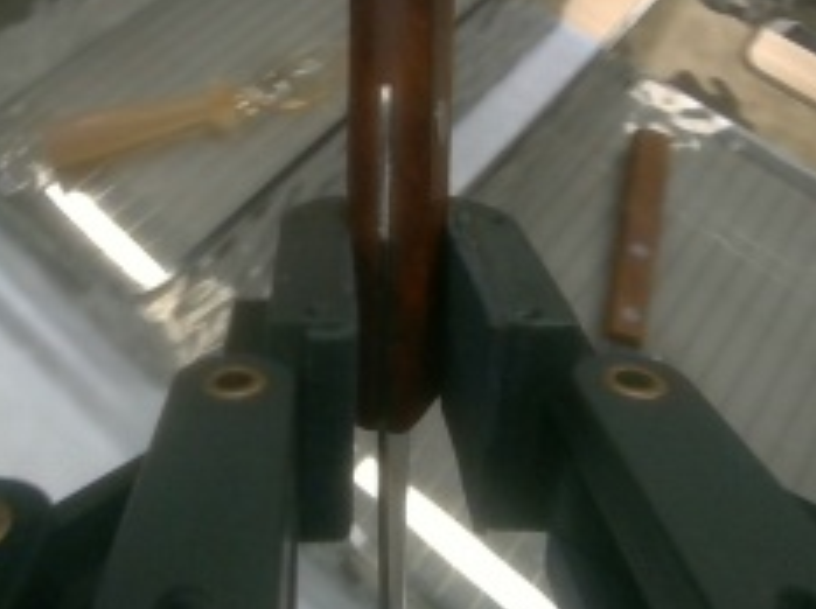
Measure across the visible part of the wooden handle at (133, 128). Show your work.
Physical span ≈ 7.9 cm
Opposite edges: (43, 151), (237, 103)
Apparent span = √((237 - 43)² + (151 - 103)²) = 200 px
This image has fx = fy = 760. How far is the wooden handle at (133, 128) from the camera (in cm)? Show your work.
Depth = focal length · physical span / apparent span = 760 · 7.9 / 200 = 30.0 cm
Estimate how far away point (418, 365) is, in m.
0.095
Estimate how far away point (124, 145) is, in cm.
30.5
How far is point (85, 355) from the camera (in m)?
0.266
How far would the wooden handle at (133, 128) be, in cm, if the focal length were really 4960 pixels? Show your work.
Depth = focal length · physical span / apparent span = 4960 · 7.9 / 200 = 195.9 cm
